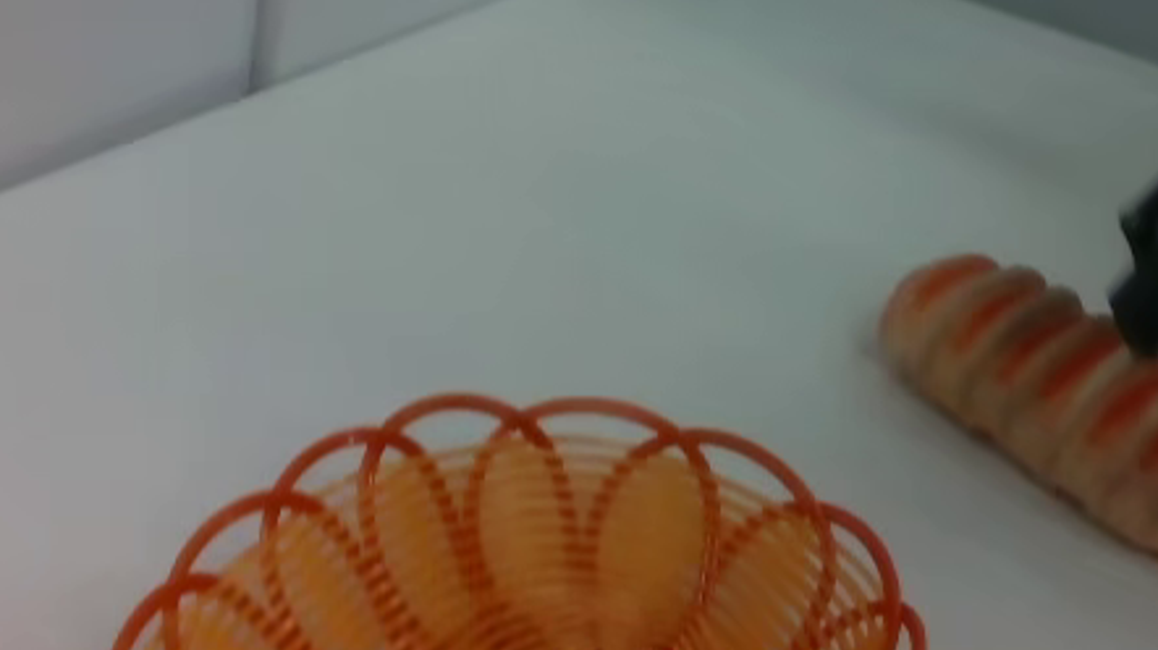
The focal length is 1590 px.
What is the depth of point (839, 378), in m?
0.48
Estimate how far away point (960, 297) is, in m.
0.46
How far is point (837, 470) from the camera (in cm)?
43.7
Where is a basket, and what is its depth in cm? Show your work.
Position in the image: (517, 630)
Edges: (140, 605), (910, 605)
Size in the image = 910 - 140 = 770 px
True size ≈ 15.2 cm
Distance = focal length * true size / size in the image = 1590 * 15.2 / 770 = 31.4 cm
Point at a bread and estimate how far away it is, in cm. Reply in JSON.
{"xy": [1130, 420], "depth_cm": 42.1}
